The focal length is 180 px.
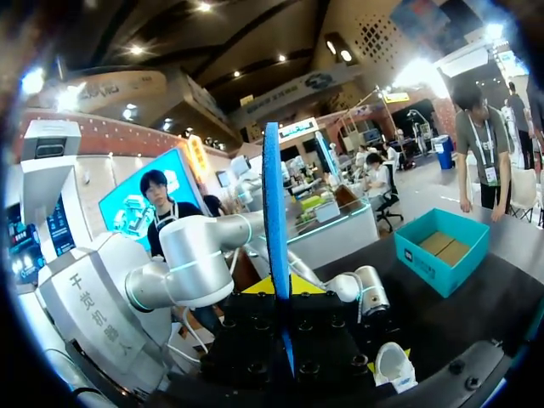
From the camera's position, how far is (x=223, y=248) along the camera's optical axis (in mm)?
388

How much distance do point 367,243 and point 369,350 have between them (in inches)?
47.42

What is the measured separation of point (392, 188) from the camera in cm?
225.6

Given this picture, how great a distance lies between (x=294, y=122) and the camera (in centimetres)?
633.8

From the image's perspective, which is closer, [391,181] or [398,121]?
[391,181]

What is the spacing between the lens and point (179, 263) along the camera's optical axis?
295 mm

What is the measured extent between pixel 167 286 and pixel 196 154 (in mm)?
5289

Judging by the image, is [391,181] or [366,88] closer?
[391,181]

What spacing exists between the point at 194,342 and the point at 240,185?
1.808m

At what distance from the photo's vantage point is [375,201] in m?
2.239

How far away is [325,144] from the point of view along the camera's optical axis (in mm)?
2793

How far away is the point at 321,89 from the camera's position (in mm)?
5302

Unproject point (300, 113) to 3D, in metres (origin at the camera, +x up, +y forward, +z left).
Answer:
(3.713, 6.237, -0.623)

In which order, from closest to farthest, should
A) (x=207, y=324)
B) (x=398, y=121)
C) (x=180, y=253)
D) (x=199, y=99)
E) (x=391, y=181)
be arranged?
1. (x=180, y=253)
2. (x=207, y=324)
3. (x=391, y=181)
4. (x=199, y=99)
5. (x=398, y=121)

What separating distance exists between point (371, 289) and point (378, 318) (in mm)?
104

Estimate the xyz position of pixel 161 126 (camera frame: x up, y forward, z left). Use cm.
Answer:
(210.2, 338.5, 312.9)

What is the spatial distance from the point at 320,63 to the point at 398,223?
615.4cm

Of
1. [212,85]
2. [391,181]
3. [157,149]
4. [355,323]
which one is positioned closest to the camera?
[355,323]

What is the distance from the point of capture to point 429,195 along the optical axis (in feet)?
8.390

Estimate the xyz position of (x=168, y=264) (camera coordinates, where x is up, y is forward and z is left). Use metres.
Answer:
(-0.116, 0.304, 0.242)

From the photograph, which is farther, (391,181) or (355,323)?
(391,181)

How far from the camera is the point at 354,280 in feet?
1.715

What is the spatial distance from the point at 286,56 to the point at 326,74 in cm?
162.1
